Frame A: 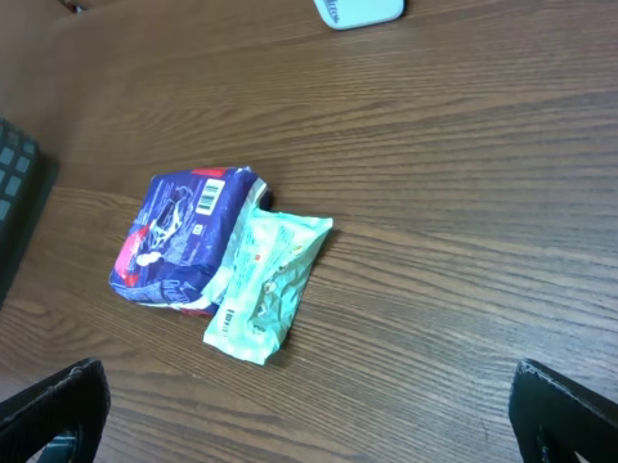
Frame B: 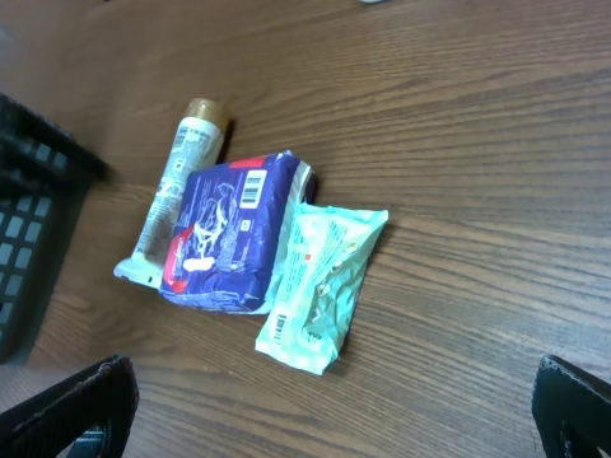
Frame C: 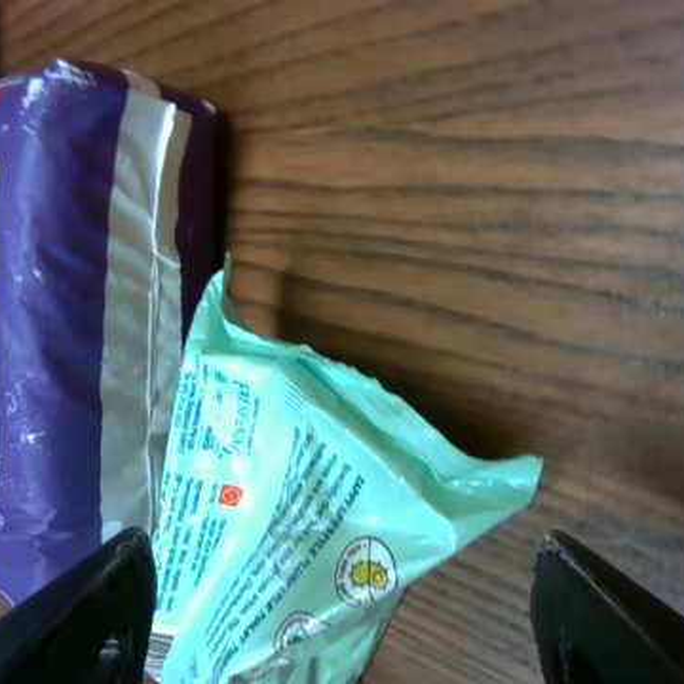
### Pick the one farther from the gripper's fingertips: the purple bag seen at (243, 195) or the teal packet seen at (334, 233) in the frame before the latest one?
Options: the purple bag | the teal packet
the purple bag

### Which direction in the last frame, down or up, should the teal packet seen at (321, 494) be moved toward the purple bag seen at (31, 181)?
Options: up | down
up

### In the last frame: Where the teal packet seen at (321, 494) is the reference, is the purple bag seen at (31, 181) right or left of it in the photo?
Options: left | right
left

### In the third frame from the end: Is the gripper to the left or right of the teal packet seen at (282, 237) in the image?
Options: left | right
right

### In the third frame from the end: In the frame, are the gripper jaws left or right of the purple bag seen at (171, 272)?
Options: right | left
right

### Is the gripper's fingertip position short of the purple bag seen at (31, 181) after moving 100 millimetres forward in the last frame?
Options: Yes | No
No

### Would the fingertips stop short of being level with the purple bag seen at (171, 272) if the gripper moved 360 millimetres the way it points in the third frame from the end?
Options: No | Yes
No

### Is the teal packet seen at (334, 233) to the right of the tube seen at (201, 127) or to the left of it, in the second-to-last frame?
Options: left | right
right

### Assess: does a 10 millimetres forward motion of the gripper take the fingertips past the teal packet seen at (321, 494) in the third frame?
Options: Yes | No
No

